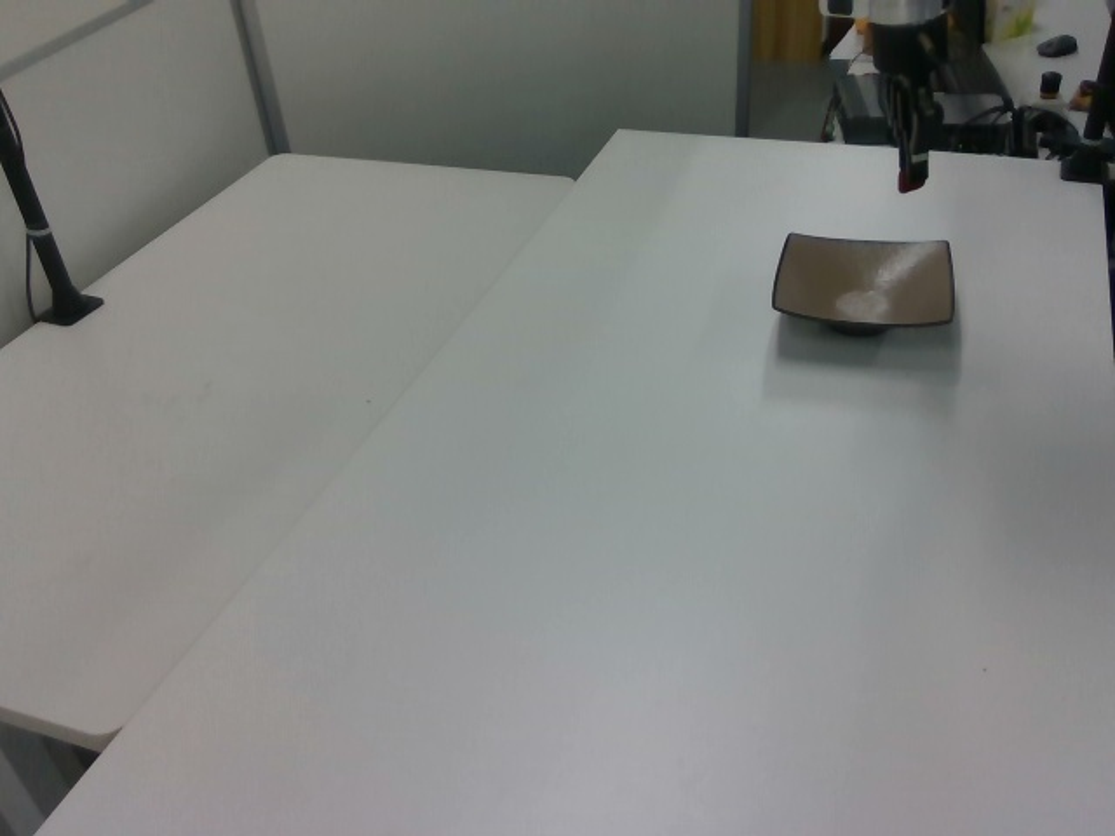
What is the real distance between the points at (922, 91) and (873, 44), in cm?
7.1
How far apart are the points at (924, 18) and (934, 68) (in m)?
0.060
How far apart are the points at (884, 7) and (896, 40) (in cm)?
3.7
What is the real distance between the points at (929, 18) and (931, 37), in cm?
2.4
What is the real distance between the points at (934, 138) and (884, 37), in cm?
11.8
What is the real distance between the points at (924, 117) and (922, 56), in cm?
6.0
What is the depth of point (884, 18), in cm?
106.3
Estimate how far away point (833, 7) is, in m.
1.107
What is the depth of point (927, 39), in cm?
107.0
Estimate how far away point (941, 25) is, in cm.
107.3
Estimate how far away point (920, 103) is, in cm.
109.8
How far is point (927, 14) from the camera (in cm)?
104.9
